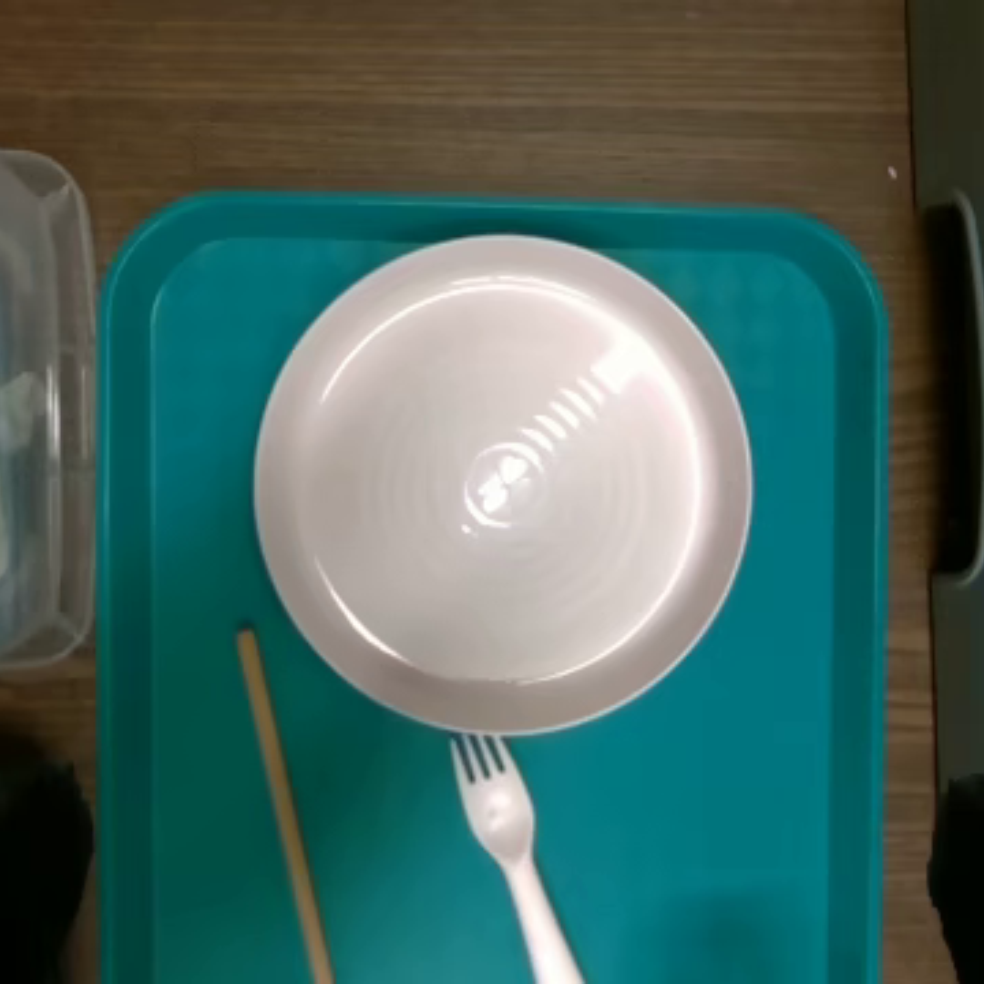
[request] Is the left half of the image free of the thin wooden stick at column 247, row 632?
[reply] No.
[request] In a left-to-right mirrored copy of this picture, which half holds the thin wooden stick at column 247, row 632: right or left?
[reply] Right.
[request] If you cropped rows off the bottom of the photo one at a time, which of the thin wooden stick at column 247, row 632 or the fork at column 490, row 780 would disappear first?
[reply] The fork.
